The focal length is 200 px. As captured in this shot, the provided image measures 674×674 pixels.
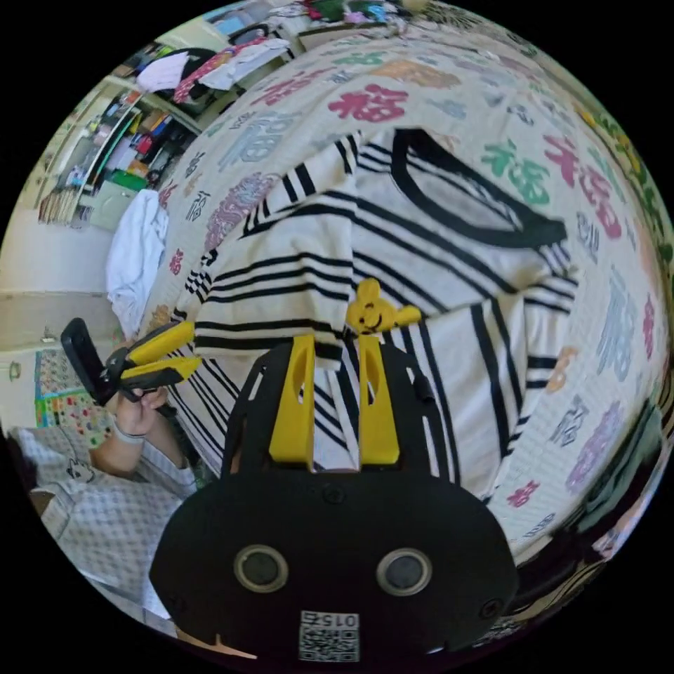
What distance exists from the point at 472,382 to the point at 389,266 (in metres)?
0.134

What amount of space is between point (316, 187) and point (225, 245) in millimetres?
146

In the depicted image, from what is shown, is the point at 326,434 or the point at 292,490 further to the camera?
the point at 326,434

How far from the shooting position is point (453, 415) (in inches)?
6.35

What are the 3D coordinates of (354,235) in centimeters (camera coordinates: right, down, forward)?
(2.0, -10.6, 18.2)

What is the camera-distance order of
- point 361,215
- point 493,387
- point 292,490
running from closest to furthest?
point 292,490
point 493,387
point 361,215

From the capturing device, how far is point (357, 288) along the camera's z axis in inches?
7.24

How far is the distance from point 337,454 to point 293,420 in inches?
6.33

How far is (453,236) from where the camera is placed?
0.153 metres

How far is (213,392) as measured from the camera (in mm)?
252

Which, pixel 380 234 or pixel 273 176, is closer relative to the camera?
pixel 380 234

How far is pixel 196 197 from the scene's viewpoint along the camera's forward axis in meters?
0.265

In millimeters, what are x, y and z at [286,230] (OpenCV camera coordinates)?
(-53, -120, 193)

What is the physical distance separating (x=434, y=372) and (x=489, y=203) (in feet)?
0.602

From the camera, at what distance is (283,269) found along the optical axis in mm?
196

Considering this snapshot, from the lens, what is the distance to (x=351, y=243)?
18.3 cm

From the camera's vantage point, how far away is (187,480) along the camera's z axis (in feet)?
1.079

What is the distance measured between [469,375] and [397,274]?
4.57 inches

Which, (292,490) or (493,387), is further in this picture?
(493,387)

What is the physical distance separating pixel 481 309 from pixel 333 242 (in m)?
0.155

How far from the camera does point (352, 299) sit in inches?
7.32

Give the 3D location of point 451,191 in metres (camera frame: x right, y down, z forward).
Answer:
(0.119, -0.151, 0.144)

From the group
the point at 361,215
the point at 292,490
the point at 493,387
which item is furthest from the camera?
the point at 361,215
